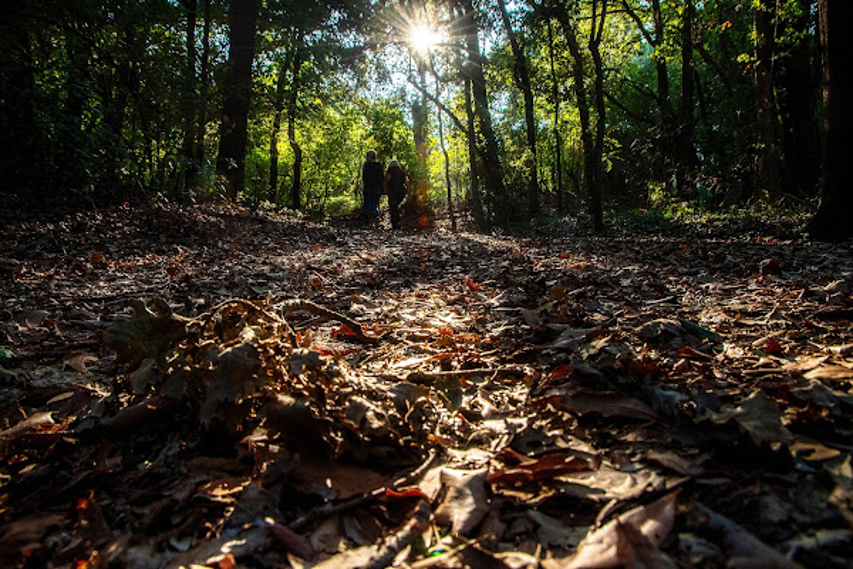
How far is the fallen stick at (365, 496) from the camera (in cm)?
115.4
